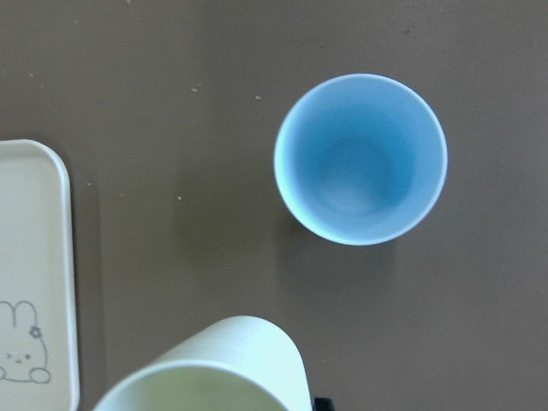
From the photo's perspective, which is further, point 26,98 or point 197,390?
point 26,98

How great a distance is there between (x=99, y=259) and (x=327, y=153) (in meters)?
0.184

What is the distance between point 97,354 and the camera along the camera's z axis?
29.5cm

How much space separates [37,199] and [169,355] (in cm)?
20.6

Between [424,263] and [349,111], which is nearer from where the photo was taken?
[349,111]

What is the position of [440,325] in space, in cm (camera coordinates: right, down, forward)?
(10.5, 7.7, 25.1)

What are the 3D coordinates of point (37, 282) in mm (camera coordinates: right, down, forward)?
(-182, 60, 303)

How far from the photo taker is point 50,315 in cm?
30.1

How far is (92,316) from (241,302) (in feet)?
0.384

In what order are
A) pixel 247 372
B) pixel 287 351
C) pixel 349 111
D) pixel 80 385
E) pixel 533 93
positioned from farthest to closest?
pixel 80 385 → pixel 533 93 → pixel 349 111 → pixel 287 351 → pixel 247 372

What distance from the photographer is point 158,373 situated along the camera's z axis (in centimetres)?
17.5

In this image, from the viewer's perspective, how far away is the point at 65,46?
0.982 feet

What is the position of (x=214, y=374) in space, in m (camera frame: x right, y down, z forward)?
(-0.031, 0.086, 0.201)

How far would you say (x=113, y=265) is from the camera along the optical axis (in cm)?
29.3

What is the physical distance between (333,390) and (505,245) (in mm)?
144

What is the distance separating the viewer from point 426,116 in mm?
176

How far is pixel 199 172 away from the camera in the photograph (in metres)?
0.280

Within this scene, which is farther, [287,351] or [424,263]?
[424,263]

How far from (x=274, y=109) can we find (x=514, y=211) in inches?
6.50

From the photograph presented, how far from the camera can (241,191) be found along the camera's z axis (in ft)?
0.900

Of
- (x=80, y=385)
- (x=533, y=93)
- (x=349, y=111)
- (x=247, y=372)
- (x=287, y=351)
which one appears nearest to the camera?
(x=247, y=372)

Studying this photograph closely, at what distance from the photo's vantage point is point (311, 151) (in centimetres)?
24.5

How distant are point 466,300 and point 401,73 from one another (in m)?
0.150
